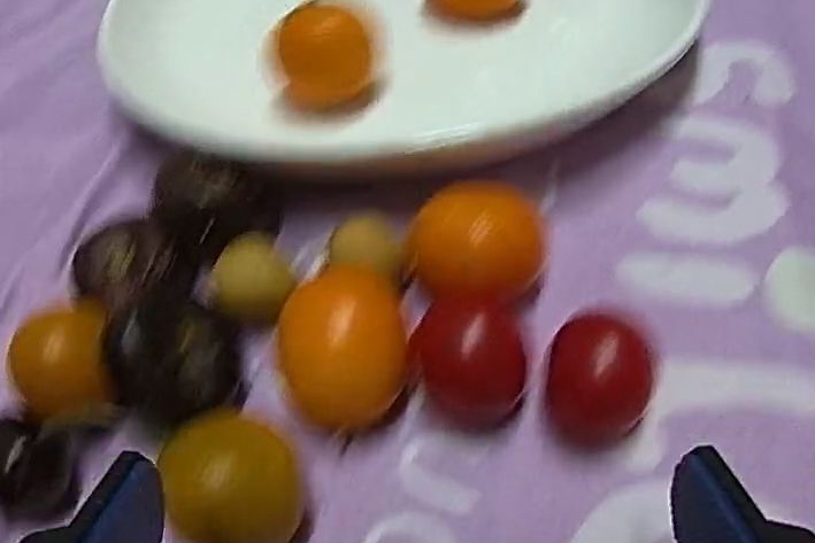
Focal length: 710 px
1. If a tool sweeps the smaller dark purple fruit at 27,468 rightward in the camera image, does the smaller dark purple fruit at 27,468 get closer to the dark round fruit at 205,199?
yes
2. A list of the two items meant to run from left to right was accidentally written right to left. Which item heads that mistaken list, the dark round fruit at 205,199 or the smaller dark purple fruit at 27,468?
the dark round fruit
